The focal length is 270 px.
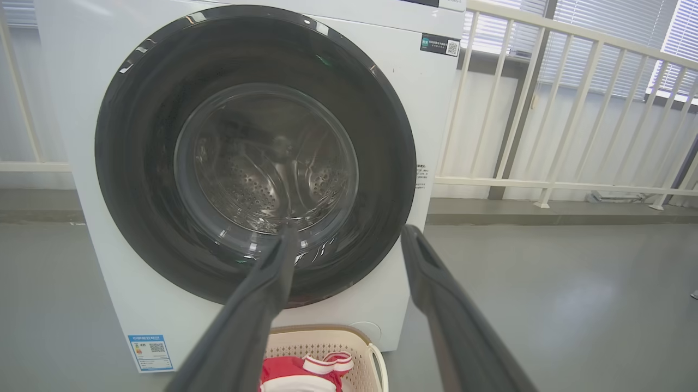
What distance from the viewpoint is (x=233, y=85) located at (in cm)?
38.9

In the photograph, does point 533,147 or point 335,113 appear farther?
point 533,147

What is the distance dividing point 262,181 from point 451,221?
1282mm

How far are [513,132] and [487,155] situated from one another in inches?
7.83

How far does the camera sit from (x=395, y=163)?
44.2cm

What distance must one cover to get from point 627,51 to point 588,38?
14.08 inches

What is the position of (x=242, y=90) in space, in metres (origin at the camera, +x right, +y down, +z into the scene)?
(-0.165, -0.184, 0.397)

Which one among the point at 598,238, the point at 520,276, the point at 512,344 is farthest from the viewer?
the point at 598,238

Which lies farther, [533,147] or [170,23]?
[533,147]

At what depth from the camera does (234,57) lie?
0.356m

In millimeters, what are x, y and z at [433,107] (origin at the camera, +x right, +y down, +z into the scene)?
(144, -181, 457)

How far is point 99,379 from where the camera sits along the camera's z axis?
569 millimetres

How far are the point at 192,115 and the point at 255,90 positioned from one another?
0.344 feet

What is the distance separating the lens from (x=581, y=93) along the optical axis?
1.522m

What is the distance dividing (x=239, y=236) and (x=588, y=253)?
1664 millimetres

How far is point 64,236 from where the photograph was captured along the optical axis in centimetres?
107.4

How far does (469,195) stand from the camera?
183.4 centimetres

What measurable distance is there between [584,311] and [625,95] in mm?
1610

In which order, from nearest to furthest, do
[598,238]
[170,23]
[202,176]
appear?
[170,23], [202,176], [598,238]

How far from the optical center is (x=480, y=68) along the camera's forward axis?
1.424 m

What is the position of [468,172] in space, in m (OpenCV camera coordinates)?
(0.737, -0.245, 1.664)

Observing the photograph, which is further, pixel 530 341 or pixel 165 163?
pixel 530 341

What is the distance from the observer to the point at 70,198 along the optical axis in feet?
3.999
